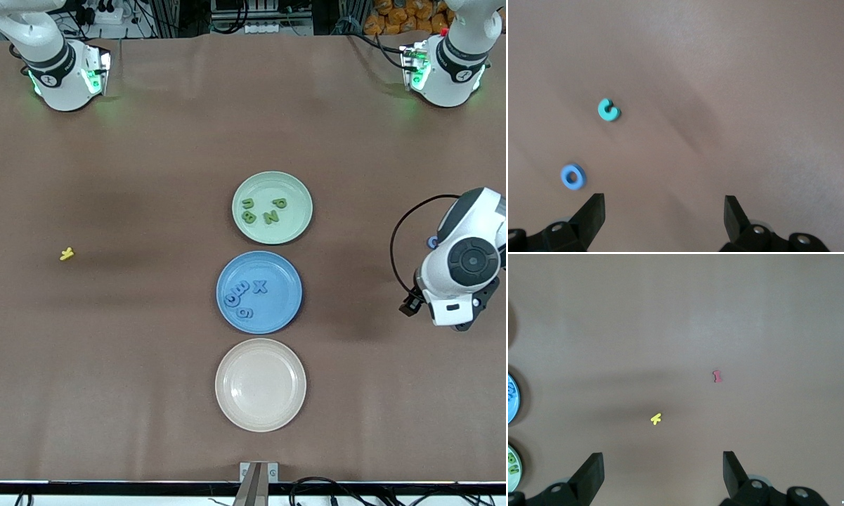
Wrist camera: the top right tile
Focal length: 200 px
Measured along its longest side, the teal c-shaped letter seen at x=608, y=110 is about 2.8 cm.
The breadth of the teal c-shaped letter seen at x=608, y=110 is about 2.0 cm.
In this image, the depth of the teal c-shaped letter seen at x=608, y=110 is roughly 24.2 cm.
